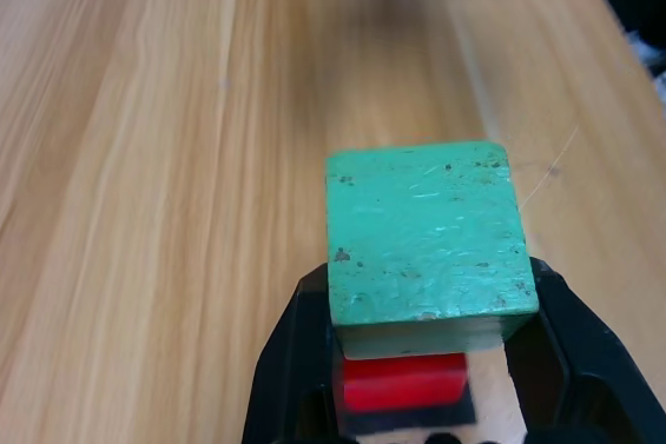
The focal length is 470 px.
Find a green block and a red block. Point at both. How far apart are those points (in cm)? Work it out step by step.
Green block: at (430, 276), depth ≈ 8.9 cm
Red block: at (411, 382), depth ≈ 13.7 cm
Difference across the image ≈ 3.4 cm
Depth difference = 13.7 − 8.9 = 4.8 cm
Total distance = √(difference across the image² + depth difference²) = √(3.4² + 4.8²) = 5.9 cm
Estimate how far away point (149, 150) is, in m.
0.247
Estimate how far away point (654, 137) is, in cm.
22.1
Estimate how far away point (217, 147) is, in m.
0.244
